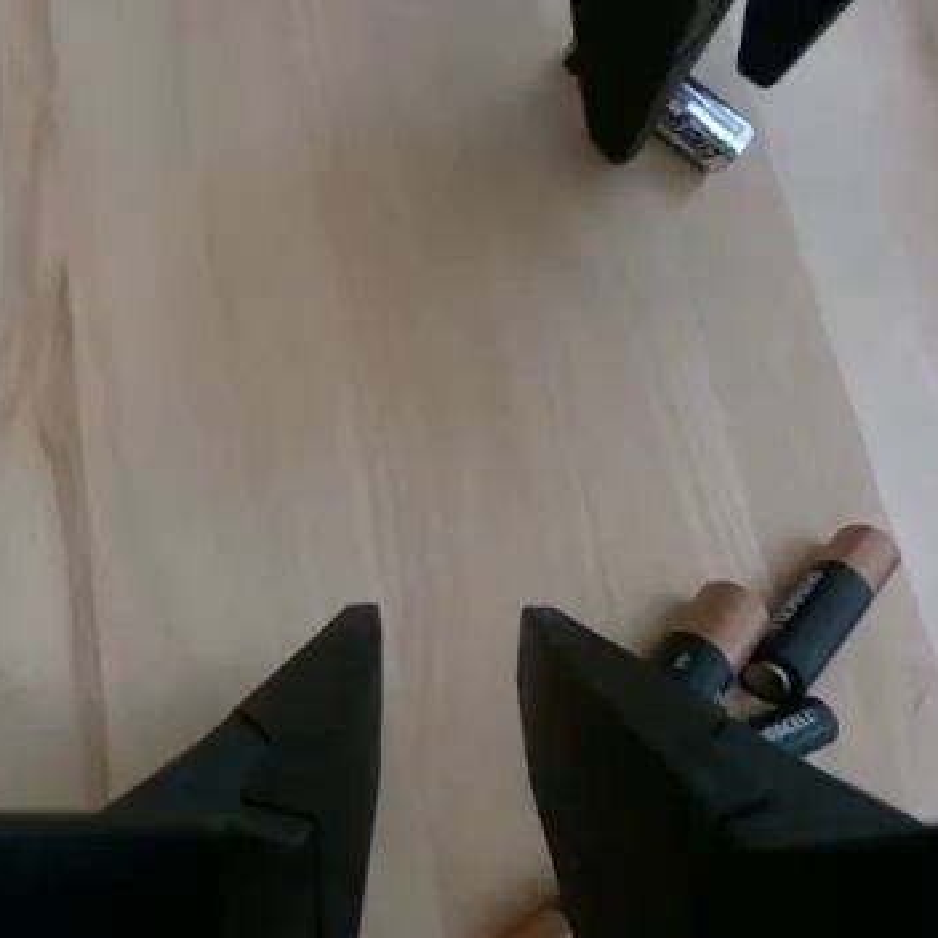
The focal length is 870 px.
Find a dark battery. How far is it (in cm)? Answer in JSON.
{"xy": [827, 603], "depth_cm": 17.1}
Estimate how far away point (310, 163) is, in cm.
16.0
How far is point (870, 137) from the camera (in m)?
0.26
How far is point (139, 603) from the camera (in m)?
0.12
